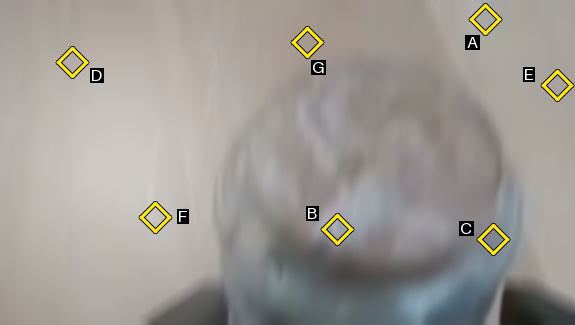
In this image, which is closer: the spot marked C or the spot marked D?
spot marked C
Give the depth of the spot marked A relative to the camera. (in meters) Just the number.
0.176
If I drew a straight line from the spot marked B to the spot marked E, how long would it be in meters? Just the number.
0.102
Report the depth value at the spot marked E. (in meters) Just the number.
0.161
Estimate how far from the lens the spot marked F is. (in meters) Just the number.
0.141
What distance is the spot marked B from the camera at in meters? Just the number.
0.083
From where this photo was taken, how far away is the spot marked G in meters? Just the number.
0.172
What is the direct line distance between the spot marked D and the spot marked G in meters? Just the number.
0.060
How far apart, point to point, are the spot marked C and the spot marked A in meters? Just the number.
0.104
